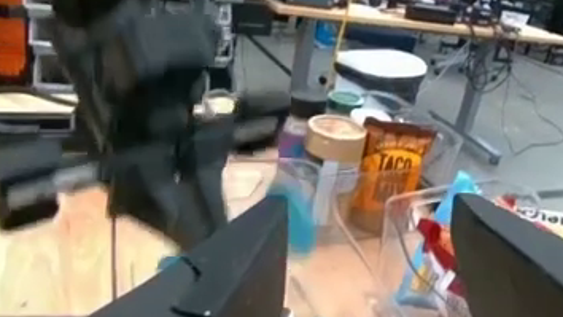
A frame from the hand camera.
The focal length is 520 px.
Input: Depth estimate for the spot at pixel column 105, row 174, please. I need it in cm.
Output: 29.5
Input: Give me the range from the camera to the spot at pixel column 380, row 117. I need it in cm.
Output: 52.6
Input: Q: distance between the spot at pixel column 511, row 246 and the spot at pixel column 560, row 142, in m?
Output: 3.768
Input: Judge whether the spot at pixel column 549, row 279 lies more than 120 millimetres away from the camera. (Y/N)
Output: N
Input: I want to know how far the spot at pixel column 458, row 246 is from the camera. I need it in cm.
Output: 10.0
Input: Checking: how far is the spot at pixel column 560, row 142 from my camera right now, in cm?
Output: 334.3
